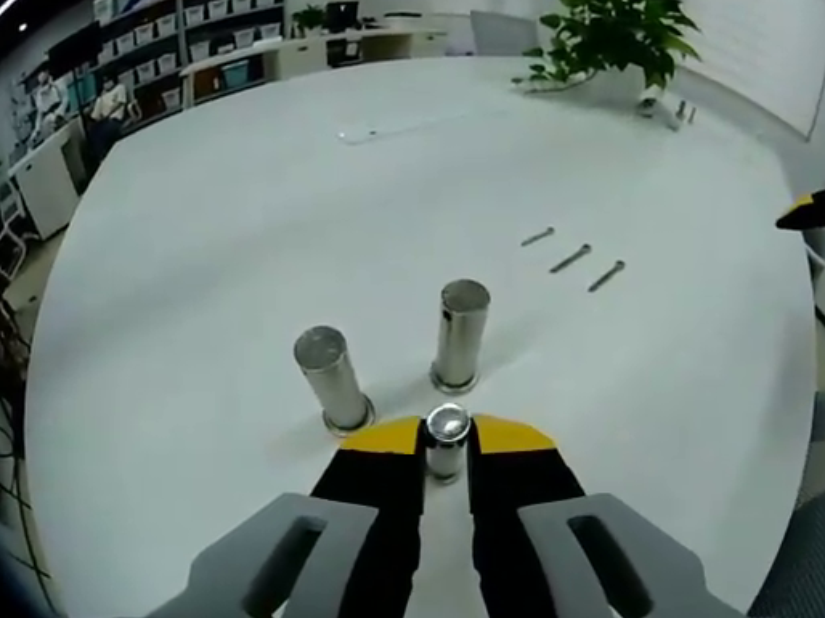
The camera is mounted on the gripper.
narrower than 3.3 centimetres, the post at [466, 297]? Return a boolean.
true
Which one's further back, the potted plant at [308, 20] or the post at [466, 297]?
the potted plant
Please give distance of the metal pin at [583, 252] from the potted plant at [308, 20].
341.3 centimetres
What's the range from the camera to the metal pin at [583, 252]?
26.5 centimetres
